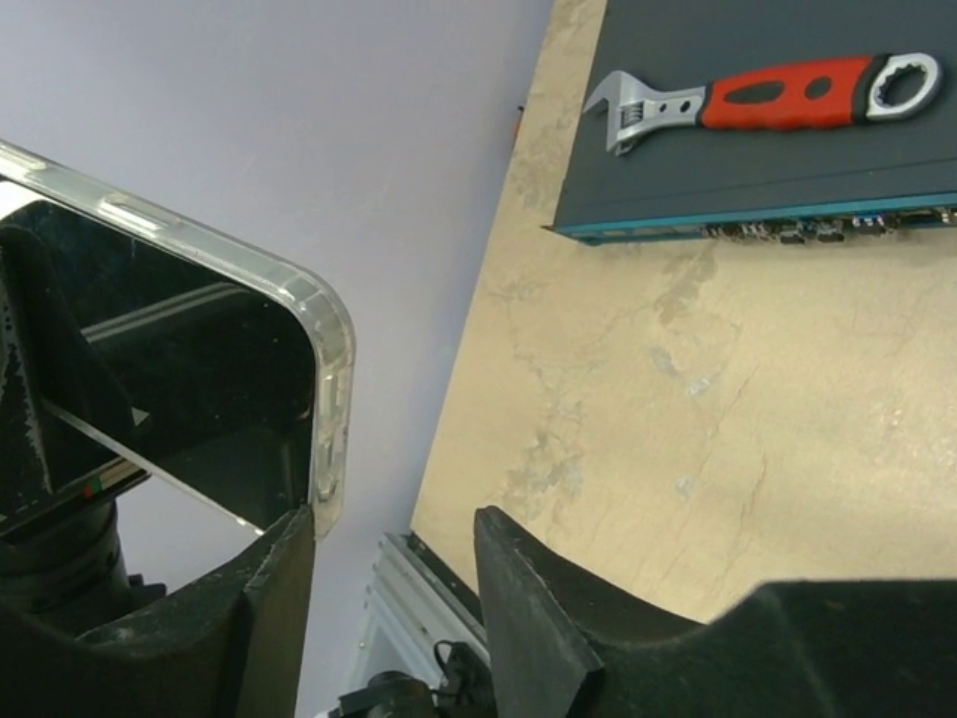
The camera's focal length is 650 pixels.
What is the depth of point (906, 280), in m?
0.34
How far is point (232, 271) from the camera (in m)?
0.12
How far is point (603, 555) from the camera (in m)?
0.49
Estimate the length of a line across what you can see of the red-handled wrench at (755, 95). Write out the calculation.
Real span ≈ 21.4 cm
Edges: (608, 114), (940, 72)
Span in pixels = √((940 − 608)² + (114 − 72)²) = 335 px
